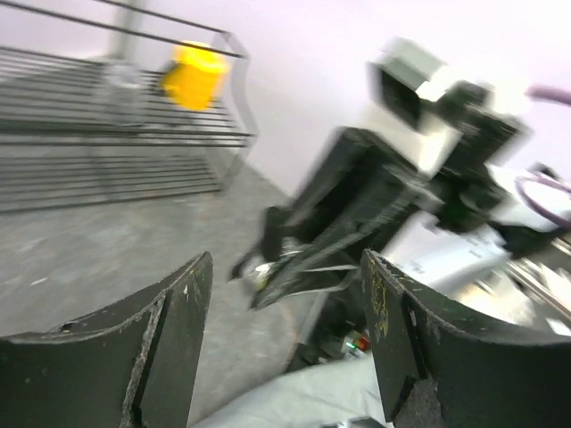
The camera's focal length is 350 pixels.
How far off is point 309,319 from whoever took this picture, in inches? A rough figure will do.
About 25 inches
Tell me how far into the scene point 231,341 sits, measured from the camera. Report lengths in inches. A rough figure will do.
About 21 inches
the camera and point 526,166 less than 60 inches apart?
Yes
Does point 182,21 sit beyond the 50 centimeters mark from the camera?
Yes
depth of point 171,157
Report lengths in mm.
About 720 millimeters
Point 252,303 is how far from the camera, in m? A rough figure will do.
About 0.21 meters
